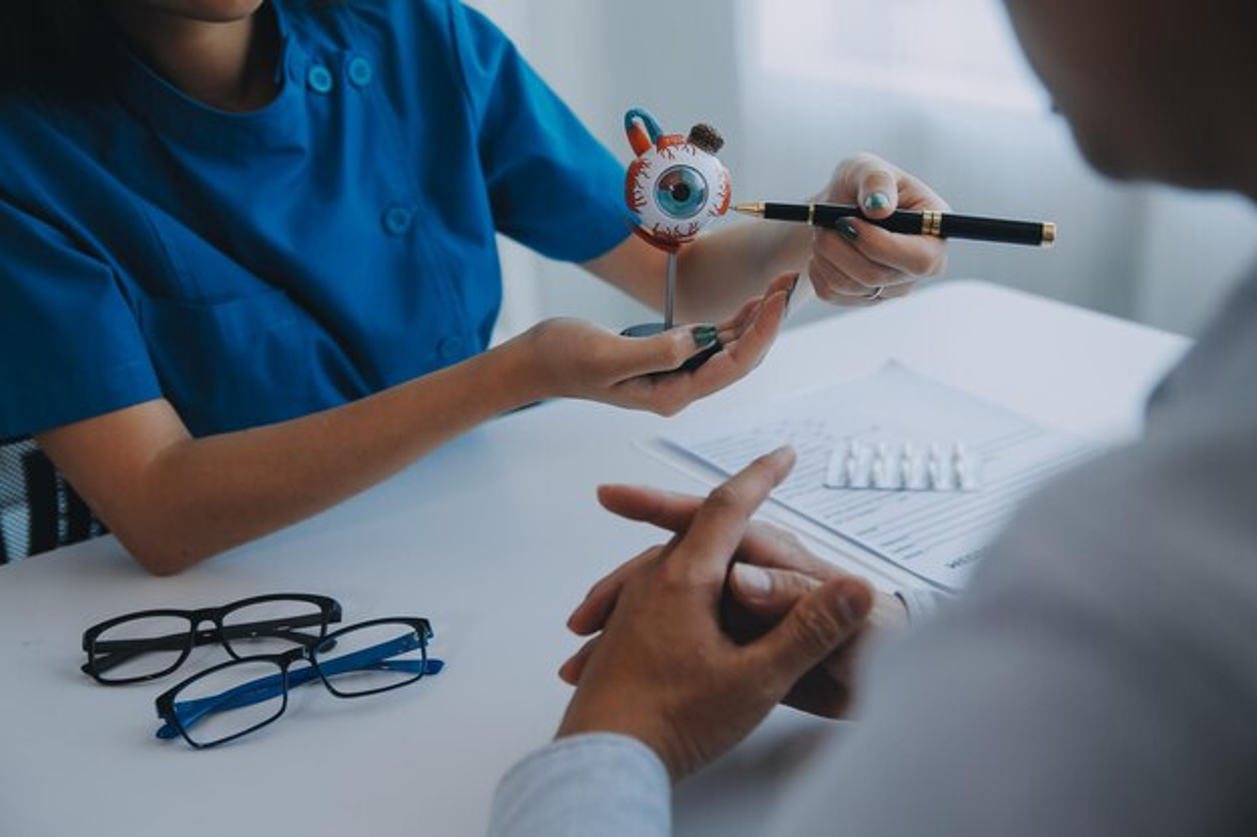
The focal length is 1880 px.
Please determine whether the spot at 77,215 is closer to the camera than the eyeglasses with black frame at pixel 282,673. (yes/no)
no

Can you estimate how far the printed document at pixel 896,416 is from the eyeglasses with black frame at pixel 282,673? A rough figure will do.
40 cm

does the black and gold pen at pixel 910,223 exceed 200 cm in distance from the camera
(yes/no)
no

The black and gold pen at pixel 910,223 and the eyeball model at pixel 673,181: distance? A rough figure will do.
12 cm

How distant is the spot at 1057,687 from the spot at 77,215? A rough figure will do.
64 cm

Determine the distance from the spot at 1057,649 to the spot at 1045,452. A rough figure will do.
47 cm

